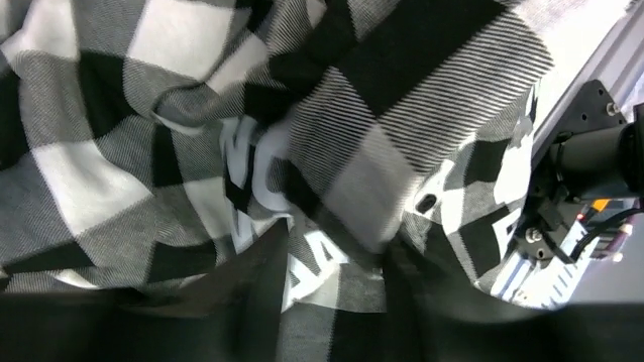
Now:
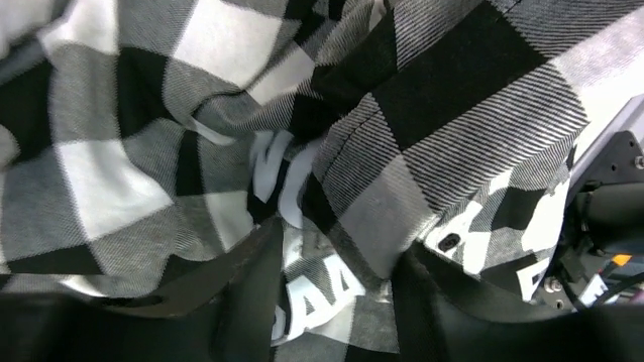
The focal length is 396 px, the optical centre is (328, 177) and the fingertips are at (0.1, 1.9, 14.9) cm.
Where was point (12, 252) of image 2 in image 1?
[5, 255]
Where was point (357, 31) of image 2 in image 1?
[298, 17]
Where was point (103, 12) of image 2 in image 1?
[59, 20]
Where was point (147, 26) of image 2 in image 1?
[102, 30]
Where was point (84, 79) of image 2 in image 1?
[50, 85]
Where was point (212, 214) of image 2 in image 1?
[192, 201]
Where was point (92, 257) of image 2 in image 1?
[82, 252]
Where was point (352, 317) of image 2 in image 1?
[338, 284]
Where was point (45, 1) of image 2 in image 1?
[3, 15]
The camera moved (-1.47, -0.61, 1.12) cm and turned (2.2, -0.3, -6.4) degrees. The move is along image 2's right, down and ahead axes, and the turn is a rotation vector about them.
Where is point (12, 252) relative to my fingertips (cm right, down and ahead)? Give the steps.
Match in image 1: (5, 255)
Lens distortion: small
Corrected for the turn = (5, 255) rotated by (-2.2, 0.3, 6.4) degrees = (-1, 234)
Disparity in y = 234 - 252 = -18 px
Pixels from centre = 234 - 177 = 57 px
Depth = (focal length × move down - pixels from centre × move ahead) / disparity = (396 × (-0.61) - 57 × 1.12) / (-18) = (-241.56 - 63.84) / (-18) = -305.4 / (-18) = 17.0 cm
Right of the camera ≈ -13.8 cm
Down from the camera ≈ 3.3 cm
Offset = (right, down, depth) - fingertips = (-13.8, 3.3, 17.0) - (0.1, 1.9, 14.9) = (-13.9, 1.4, 2.1) cm
Would closing now pinch that exact spot? no
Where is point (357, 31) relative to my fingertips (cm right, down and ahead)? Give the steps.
Match in image 1: (298, 17)
Lens distortion: small
Corrected for the turn = (298, 17) rotated by (-2.2, 0.3, 6.4) degrees = (317, 32)
Disparity in x = 317 - 357 = -40 px
Pixels from centre = 317 - 328 = -11 px
Depth = (focal length × move right - pixels from centre × move ahead) / disparity = (396 × (-1.47) - (-11) × 1.12) / (-40) = (-582.12 - (-12.32)) / (-40) = -569.8 / (-40) = 14.2 cm
Right of the camera = (x - centre x) × depth / focal length = (357 - 328) × 14.2 / 396 = 1.0 cm
Down from the camera = (y - centre y) × depth / focal length = (31 - 177) × 14.2 / 396 = -5.2 cm
Offset = (right, down, depth) - fingertips = (1.0, -5.2, 14.2) - (0.1, 1.9, 14.9) = (0.9, -7.1, -0.7) cm
Would closing now pinch that exact spot? no
